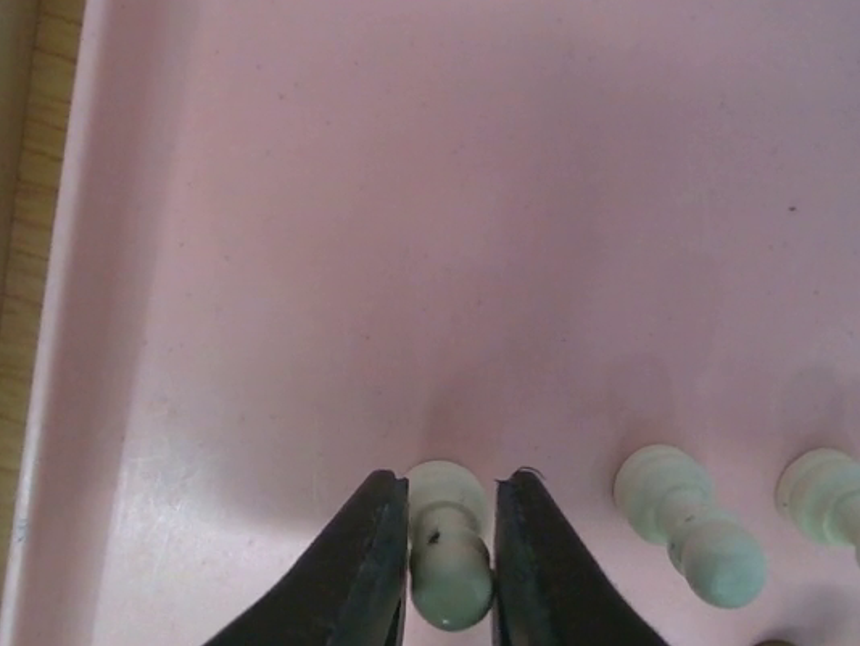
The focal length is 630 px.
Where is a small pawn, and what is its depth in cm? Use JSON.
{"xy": [664, 493], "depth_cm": 10.1}
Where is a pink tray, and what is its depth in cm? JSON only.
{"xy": [500, 187], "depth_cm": 9.9}
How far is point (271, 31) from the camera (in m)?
0.092
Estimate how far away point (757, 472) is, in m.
0.112
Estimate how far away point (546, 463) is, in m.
0.108
